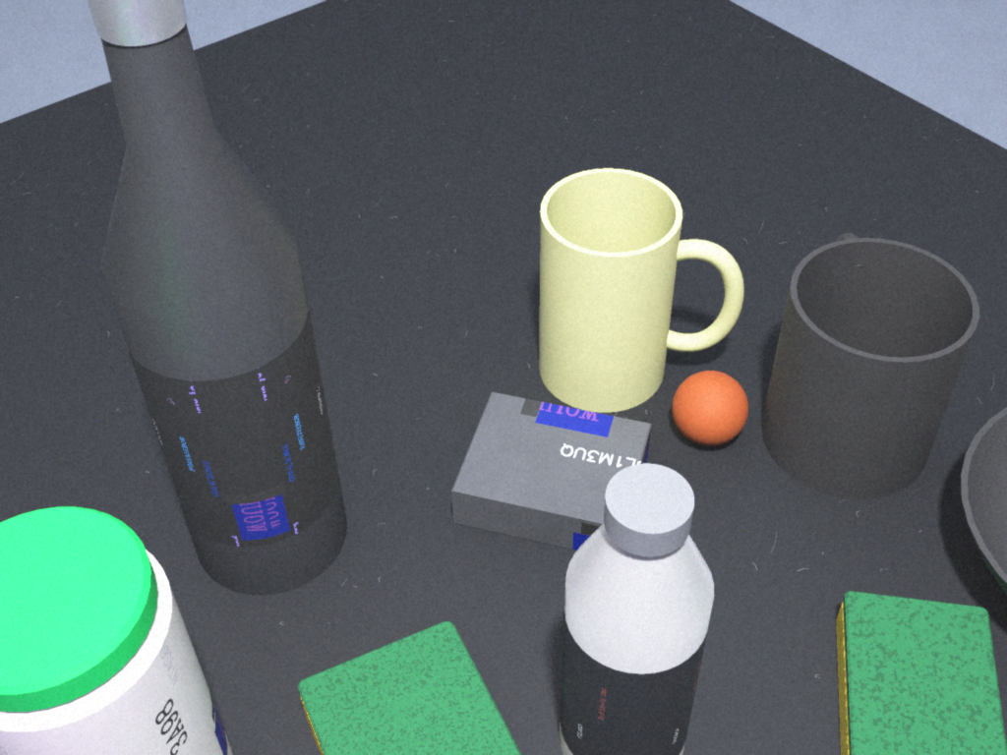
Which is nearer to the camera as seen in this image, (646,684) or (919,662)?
(646,684)

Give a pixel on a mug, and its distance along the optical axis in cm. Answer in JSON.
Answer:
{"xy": [617, 292], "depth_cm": 59.7}

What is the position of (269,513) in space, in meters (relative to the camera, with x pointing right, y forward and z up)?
(-0.105, 0.539, -0.061)

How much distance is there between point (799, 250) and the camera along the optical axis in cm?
75.4

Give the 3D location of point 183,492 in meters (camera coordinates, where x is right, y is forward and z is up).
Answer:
(-0.144, 0.539, -0.051)

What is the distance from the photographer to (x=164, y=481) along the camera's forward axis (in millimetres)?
632

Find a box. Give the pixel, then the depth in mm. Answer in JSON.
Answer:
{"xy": [544, 469], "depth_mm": 598}

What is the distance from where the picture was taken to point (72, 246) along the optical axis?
0.767 m

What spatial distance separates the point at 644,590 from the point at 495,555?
18.9 centimetres

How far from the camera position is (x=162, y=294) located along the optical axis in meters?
0.445

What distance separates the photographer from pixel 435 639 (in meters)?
0.529

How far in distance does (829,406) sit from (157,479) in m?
0.345

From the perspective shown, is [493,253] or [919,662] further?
[493,253]

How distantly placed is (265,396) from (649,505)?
0.569 feet

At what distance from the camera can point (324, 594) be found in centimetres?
58.1

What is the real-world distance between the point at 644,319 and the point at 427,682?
0.713ft

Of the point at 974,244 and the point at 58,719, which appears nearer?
the point at 58,719

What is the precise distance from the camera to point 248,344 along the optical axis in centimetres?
46.7

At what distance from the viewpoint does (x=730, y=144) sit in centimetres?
83.3
